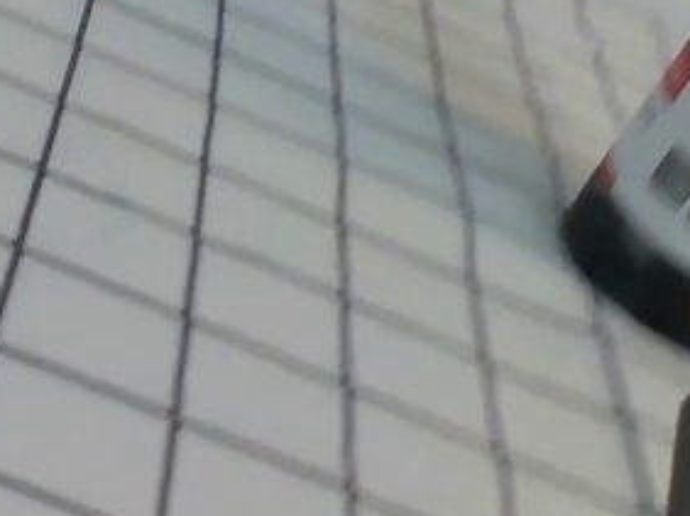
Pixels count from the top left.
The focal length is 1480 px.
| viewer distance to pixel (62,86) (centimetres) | 45 |
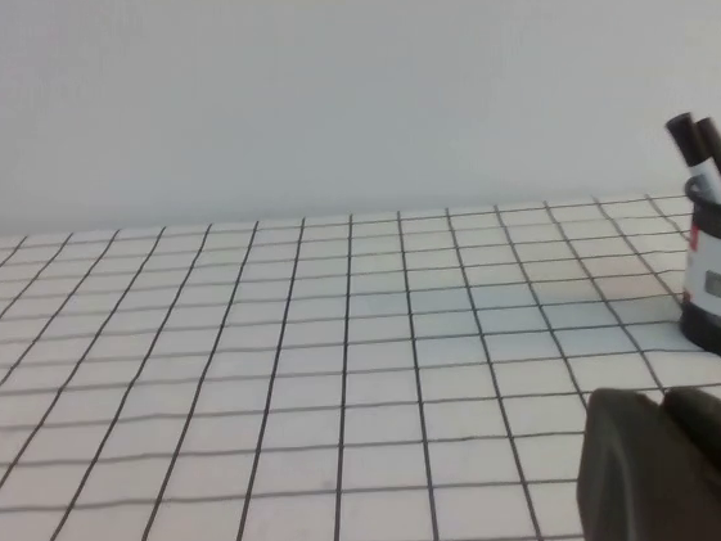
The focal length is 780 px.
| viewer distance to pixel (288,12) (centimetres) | 73 |
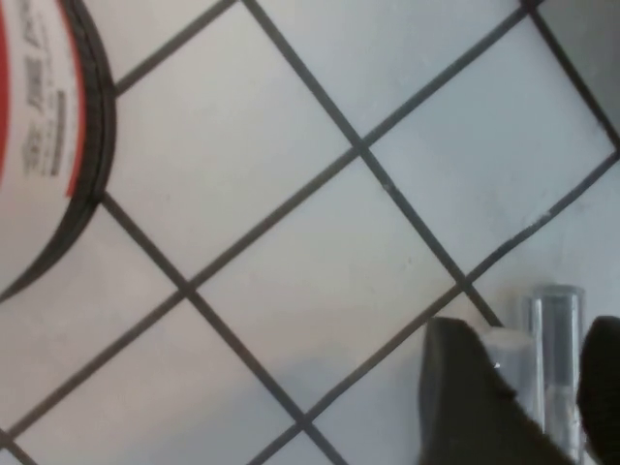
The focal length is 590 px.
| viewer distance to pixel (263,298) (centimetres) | 13 |
